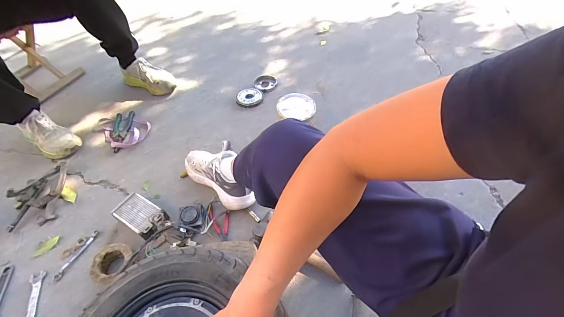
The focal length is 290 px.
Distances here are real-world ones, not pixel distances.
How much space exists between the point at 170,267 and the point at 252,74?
35.16 inches

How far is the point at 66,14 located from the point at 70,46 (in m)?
0.56

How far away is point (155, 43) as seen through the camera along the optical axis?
132.8 cm

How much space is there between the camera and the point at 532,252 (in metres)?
0.20

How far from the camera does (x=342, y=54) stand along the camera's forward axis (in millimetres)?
1279

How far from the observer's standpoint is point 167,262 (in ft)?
1.75

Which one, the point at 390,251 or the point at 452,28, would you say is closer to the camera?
the point at 390,251

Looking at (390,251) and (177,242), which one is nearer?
(390,251)

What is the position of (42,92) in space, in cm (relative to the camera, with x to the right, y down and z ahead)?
(-96.2, -26.5, 115.0)

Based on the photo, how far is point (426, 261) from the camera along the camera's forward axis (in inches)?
15.01

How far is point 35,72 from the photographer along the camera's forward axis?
125.6 cm

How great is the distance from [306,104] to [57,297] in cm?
82.3

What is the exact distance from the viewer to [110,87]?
47.52 inches

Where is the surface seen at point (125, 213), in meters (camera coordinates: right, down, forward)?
(-0.418, 0.146, 0.765)

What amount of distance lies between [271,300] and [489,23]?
1.70 metres

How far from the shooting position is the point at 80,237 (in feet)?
2.54

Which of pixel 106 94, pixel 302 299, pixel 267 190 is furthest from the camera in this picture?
pixel 106 94

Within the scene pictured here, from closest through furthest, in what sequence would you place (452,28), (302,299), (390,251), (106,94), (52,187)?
1. (390,251)
2. (302,299)
3. (52,187)
4. (106,94)
5. (452,28)

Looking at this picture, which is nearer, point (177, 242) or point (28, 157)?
point (177, 242)

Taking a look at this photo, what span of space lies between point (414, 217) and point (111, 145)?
92.7 cm

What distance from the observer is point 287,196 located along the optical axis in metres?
0.33

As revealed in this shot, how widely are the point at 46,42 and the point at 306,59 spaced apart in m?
1.20

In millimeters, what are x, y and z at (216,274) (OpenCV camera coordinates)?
(-118, 210, 517)
